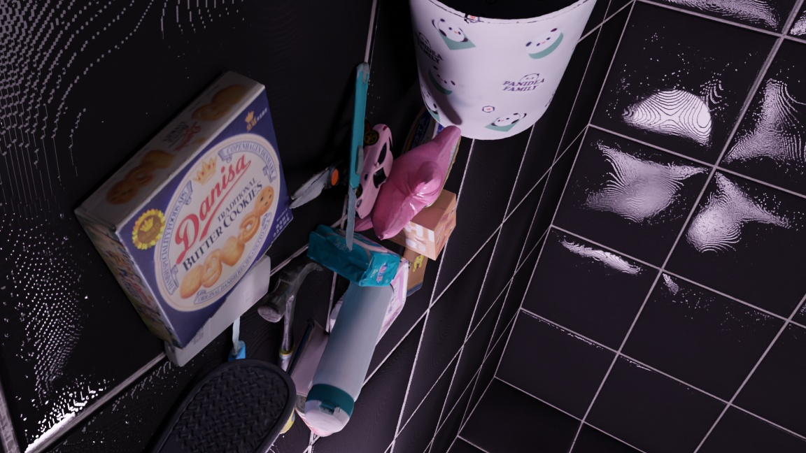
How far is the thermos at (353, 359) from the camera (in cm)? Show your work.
Edge pixels: (373, 286), (317, 435)
Real span across the line of sight ≈ 21.7 cm
Span in the image = sqrt((373 - 317)^2 + (435 - 286)^2) = 159 px
Focal length ≈ 640 px
Depth = focal length * real span / span in the image = 640 * 21.7 / 159 = 87.3 cm
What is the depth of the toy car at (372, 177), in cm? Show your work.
Edge pixels: (384, 124), (367, 216)
Real span across the line of sight ≈ 11.6 cm
Span in the image = sqrt((384 - 367)^2 + (216 - 124)^2) = 94 px
Depth = focal length * real span / span in the image = 640 * 11.6 / 94 = 79.0 cm
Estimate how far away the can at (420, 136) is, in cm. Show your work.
Edge pixels: (422, 107), (444, 185)
Real span across the line of sight ≈ 11.9 cm
Span in the image = sqrt((444 - 422)^2 + (185 - 107)^2) = 81 px
Depth = focal length * real span / span in the image = 640 * 11.9 / 81 = 94.0 cm
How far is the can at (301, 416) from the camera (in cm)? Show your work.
Edge pixels: (296, 394), (325, 436)
Real span across the line of sight ≈ 8.3 cm
Span in the image = sqrt((325 - 296)^2 + (436 - 394)^2) = 51 px
Depth = focal length * real span / span in the image = 640 * 8.3 / 51 = 104.2 cm
